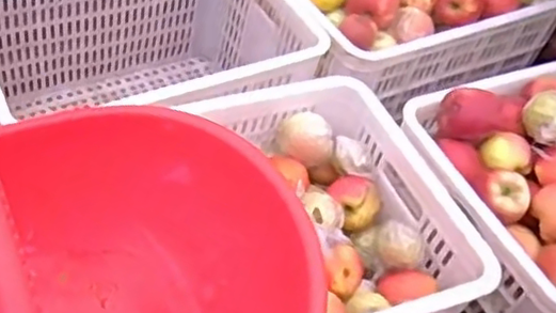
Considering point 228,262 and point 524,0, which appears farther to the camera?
point 524,0

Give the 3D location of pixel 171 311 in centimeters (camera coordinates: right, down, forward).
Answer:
(-11.2, 15.7, 69.3)

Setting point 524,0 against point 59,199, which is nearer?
point 59,199

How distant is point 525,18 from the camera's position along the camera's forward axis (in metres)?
1.203

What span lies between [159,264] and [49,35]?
600 millimetres

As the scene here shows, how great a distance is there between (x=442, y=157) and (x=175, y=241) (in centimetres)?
42.1

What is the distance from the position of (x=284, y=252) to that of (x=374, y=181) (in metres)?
0.409

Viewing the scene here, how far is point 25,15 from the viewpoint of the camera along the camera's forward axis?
41.76 inches

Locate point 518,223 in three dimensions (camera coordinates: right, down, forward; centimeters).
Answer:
(29.5, 8.0, 93.1)

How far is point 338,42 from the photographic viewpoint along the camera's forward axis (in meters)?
1.037

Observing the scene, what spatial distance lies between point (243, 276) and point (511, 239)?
399 millimetres

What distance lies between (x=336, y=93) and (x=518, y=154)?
252 mm

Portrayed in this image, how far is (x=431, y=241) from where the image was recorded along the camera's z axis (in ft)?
2.999

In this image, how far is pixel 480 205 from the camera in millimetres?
902

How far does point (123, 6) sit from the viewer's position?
1170 millimetres

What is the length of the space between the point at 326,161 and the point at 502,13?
437mm

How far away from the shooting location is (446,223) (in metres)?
0.897

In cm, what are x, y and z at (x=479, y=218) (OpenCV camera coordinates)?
(24.1, 7.2, 89.9)

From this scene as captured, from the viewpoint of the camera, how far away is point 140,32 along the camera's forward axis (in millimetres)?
1232

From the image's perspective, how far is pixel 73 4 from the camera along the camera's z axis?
1106 millimetres
